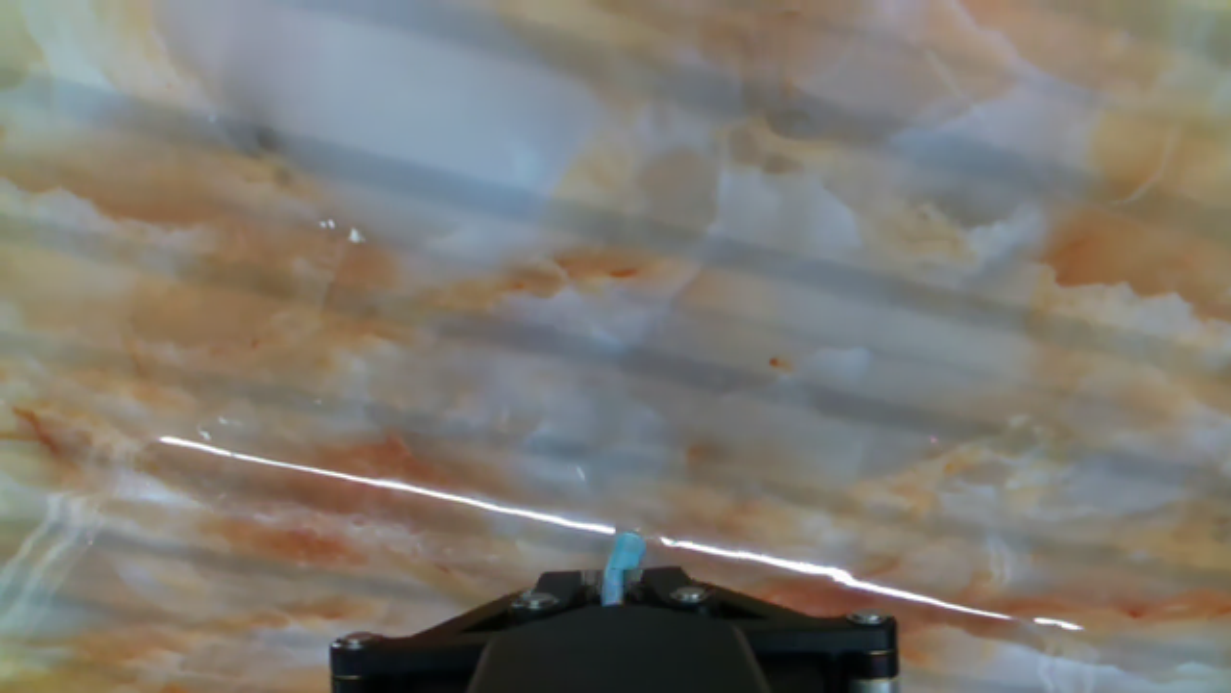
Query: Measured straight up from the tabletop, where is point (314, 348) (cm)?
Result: 0.0 cm
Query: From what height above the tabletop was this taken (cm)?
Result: 20.0 cm
